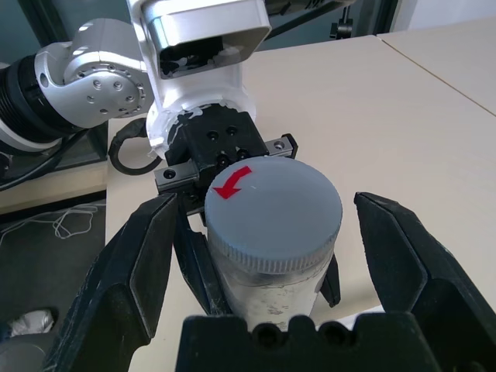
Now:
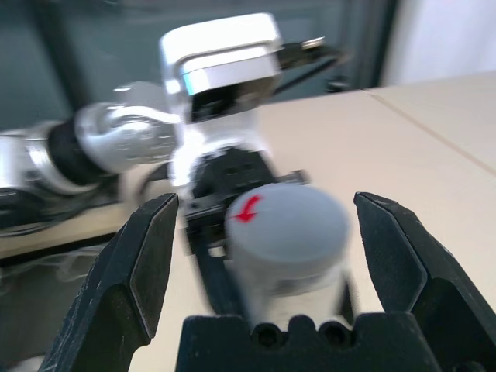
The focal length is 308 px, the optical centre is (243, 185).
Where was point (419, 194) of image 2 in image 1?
[423, 152]
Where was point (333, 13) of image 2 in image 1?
out of view
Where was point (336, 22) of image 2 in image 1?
out of view
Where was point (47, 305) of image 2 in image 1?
[47, 261]
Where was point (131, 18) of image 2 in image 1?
out of view
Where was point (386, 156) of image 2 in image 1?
[389, 110]
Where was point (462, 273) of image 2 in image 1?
on the gripper
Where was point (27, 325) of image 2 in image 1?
[29, 279]
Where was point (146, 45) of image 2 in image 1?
out of view
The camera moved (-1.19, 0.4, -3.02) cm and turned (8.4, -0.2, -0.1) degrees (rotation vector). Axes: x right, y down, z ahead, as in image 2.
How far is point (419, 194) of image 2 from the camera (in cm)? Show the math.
Same point in image 1: (423, 152)
Lens distortion: small
Corrected for the turn = (423, 152) rotated by (-8.4, 0.2, 0.1) degrees = (424, 198)
Parallax in x = 424 - 419 = 5 px, too small to triangulate
Depth ~ 46.2 cm
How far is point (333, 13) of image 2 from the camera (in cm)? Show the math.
Same point in image 1: out of view, so can't triangulate
Depth ~ 147.0 cm
